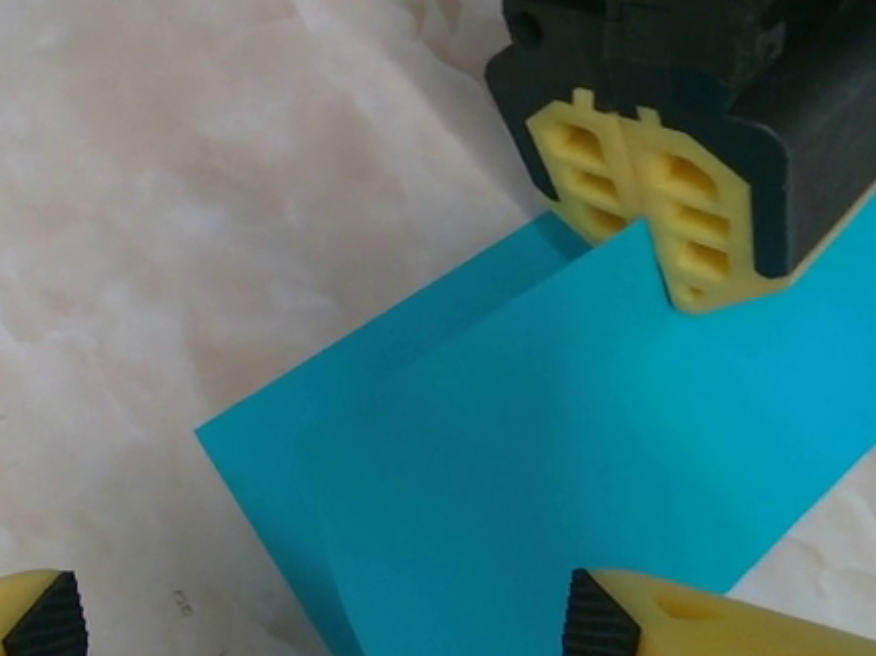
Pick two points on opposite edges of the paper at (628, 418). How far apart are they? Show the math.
Physical size: about 9.2 cm
Edges: (515, 237), (731, 583)
Apparent size = sqrt((731 - 515)^2 + (583 - 237)^2) = 408 px
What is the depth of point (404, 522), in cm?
13.0
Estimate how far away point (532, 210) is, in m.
0.21
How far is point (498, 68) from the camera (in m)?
0.14
